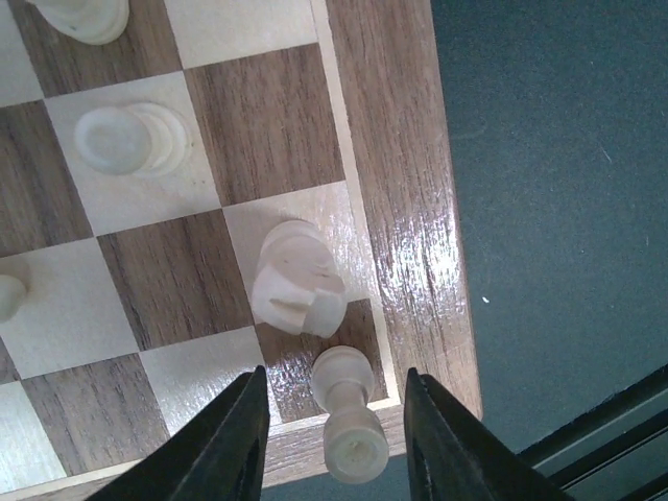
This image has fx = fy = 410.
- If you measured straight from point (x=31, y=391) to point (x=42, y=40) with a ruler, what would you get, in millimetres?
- ~83 mm
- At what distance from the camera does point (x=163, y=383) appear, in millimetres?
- ~105 mm
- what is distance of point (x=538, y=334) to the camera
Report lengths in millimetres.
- ~142 mm
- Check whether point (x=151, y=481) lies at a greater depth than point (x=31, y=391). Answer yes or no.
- no
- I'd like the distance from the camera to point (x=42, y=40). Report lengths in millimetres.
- ~83 mm
